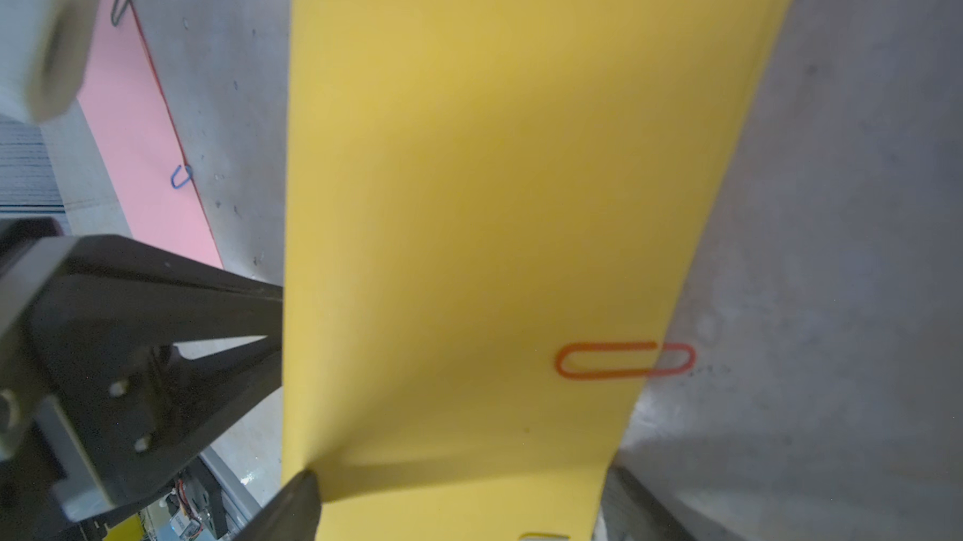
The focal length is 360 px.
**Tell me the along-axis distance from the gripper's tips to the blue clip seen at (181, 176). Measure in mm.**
142

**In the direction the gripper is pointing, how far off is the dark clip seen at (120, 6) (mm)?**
166

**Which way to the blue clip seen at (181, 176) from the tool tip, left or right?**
left

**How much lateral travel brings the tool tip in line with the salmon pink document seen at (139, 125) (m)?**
left by 0.201

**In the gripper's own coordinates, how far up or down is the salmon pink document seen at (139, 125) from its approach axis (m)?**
up by 0.065

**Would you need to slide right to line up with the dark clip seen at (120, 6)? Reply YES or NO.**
NO.

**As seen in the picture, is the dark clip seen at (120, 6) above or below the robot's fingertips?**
Above.

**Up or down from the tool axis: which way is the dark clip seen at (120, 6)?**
up

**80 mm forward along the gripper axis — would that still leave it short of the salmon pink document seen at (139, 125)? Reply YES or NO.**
YES.

